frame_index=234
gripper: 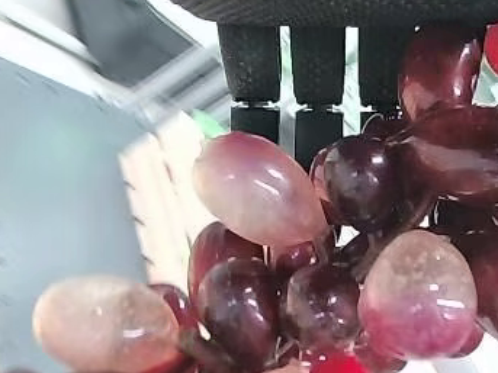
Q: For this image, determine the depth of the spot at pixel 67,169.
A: About 69 cm from the camera.
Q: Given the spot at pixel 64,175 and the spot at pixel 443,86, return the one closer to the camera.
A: The closer one is the spot at pixel 443,86.
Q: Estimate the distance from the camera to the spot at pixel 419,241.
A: I'd say 7 cm.
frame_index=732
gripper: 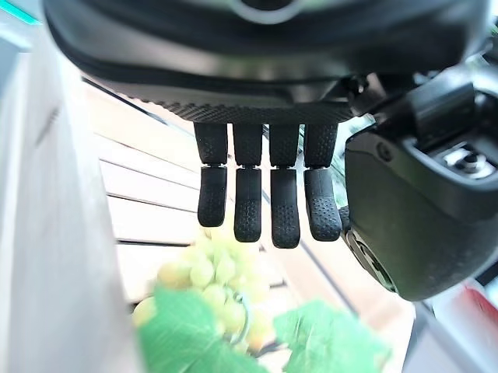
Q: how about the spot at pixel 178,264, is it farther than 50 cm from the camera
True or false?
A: False.
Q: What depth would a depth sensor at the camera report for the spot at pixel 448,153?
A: Roughly 5 cm.
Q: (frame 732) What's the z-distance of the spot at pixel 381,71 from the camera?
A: 5 cm, roughly.
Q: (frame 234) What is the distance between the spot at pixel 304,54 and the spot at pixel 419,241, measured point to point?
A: Straight line: 7 cm.
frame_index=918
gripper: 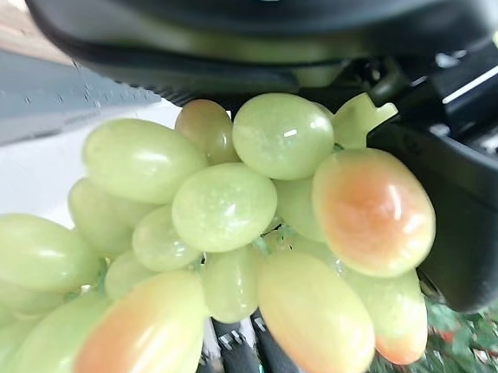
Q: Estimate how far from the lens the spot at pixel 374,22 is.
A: About 4 cm from the camera.
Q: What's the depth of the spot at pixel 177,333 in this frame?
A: Around 6 cm.
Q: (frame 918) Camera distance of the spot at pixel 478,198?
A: 5 cm, roughly.
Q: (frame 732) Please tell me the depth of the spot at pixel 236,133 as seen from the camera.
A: The depth is 12 cm.
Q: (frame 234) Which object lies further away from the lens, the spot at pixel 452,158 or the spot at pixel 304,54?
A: The spot at pixel 304,54, I'd say.
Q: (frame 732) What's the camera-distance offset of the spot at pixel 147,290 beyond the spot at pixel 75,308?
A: 8 cm behind.
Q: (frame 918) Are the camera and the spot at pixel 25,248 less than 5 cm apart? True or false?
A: False.
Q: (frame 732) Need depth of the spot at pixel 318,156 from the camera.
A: Approximately 12 cm.
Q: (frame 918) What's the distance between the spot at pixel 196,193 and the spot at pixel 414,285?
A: Best guess: 7 cm.
